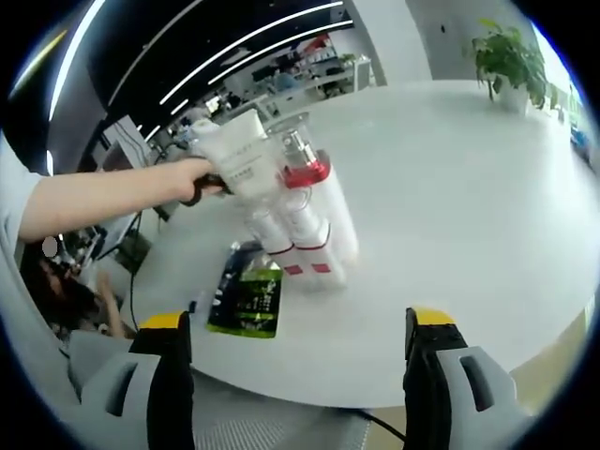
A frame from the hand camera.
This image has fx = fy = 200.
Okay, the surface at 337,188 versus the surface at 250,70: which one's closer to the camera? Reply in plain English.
Depth-wise, of the surface at 337,188 and the surface at 250,70, the nearer is the surface at 337,188.

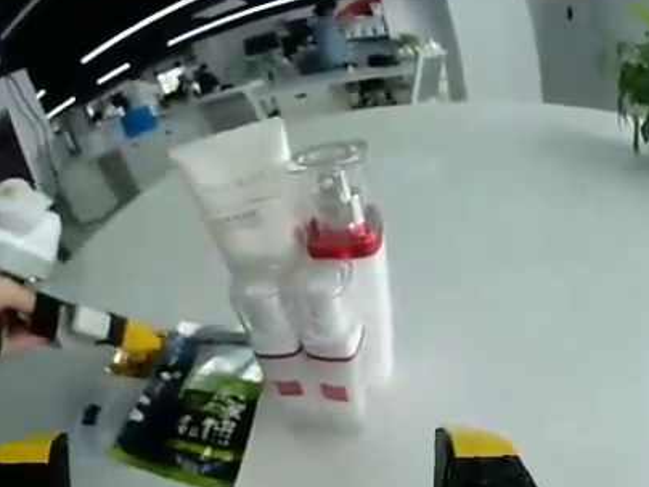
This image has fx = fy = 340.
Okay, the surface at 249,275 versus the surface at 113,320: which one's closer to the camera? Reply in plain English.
Depth-wise, of the surface at 249,275 and the surface at 113,320, the nearer is the surface at 249,275.

